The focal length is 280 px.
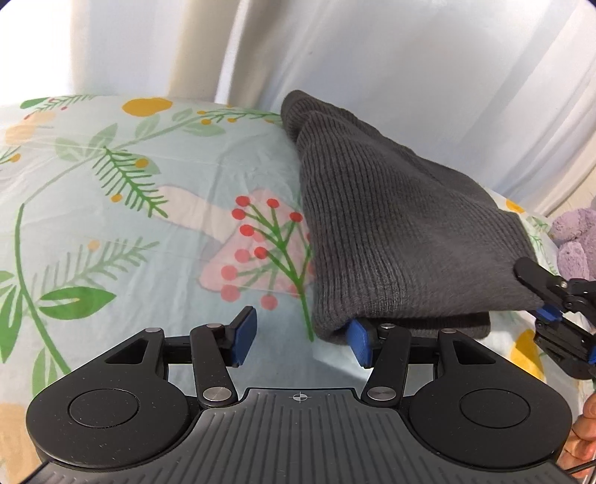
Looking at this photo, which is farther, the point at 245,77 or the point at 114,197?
the point at 245,77

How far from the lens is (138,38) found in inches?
9.12

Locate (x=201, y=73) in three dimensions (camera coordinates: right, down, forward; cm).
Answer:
(-12.4, -22.0, 28.9)

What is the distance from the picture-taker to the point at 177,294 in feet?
0.54

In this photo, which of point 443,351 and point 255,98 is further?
point 255,98

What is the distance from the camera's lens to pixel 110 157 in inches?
8.26

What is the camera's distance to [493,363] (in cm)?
6.4

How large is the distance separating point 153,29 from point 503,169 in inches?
25.72

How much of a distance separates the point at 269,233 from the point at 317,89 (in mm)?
251

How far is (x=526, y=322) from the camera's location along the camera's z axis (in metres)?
0.24

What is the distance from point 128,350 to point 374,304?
0.10 metres

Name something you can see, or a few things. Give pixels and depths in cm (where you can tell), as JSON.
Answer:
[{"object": "dark grey ribbed knit garment", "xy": [391, 223]}, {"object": "floral bed sheet", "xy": [130, 223], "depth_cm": 18.2}, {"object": "purple plush toy", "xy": [574, 238]}]

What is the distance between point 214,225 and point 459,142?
0.45 m

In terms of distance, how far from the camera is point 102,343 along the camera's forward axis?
128mm

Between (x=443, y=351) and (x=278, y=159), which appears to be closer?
(x=443, y=351)

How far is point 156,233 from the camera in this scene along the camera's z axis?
18.5cm

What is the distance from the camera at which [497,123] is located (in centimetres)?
37.2

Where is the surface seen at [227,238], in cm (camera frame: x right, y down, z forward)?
(-5.3, -0.6, 20.2)
